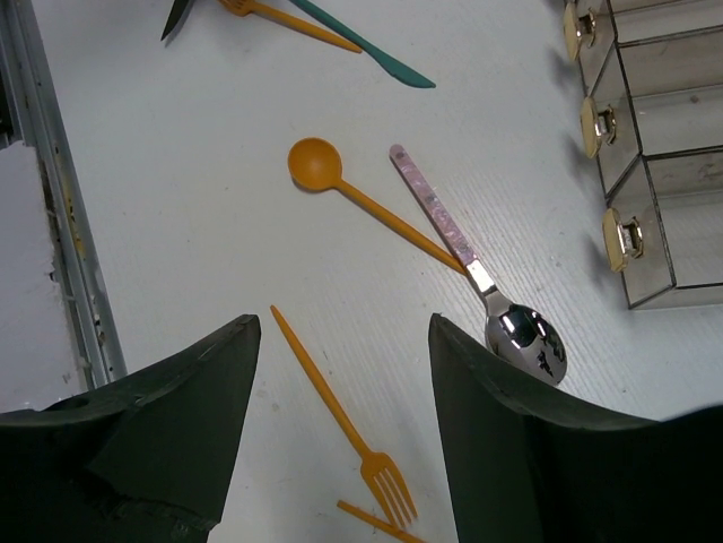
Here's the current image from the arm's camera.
| the spot at pixel x=444, y=303 to the spot at pixel x=522, y=74 dist (cm) | 19.9 |
| Euclidean distance the spot at pixel x=520, y=334 to the spot at pixel x=191, y=493 (cm) | 22.9 |
| estimated depth of the spot at pixel x=191, y=493 (cm) | 9.3 |
